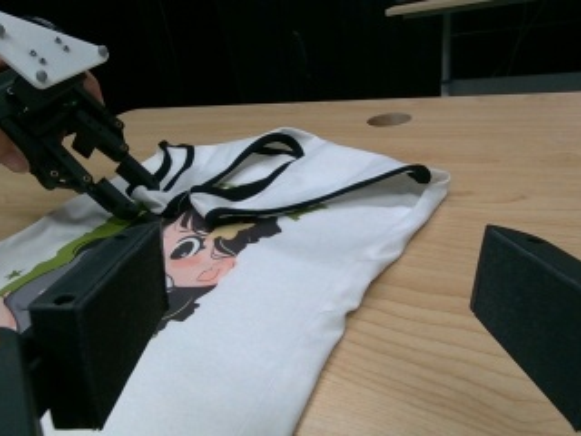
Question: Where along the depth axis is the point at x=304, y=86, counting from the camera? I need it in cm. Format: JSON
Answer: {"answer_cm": 169.5}

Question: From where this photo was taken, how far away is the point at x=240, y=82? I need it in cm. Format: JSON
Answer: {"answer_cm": 160.6}

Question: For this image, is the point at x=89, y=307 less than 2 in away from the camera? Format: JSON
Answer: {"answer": false}

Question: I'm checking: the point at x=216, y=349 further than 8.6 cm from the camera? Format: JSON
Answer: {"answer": true}

